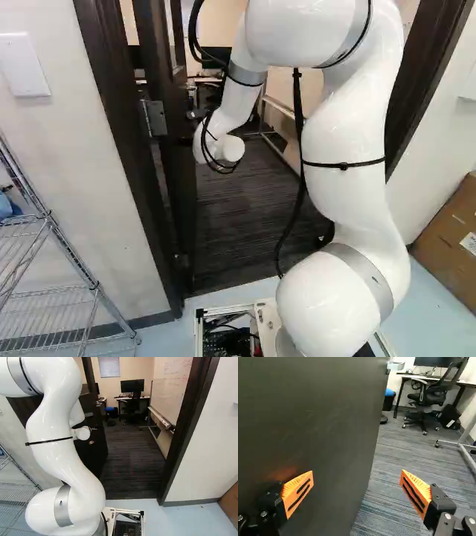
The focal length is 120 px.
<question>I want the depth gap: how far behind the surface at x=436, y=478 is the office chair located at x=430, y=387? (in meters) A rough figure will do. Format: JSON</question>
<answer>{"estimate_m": 0.5}</answer>
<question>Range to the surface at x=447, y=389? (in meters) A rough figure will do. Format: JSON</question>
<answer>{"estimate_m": 1.7}</answer>
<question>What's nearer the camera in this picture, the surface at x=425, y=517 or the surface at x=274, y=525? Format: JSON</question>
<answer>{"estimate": "surface at x=274, y=525"}</answer>
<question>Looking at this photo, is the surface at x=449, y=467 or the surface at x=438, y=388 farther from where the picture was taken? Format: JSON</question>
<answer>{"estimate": "surface at x=438, y=388"}</answer>
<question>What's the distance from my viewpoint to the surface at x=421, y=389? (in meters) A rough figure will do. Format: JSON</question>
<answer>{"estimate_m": 1.8}</answer>
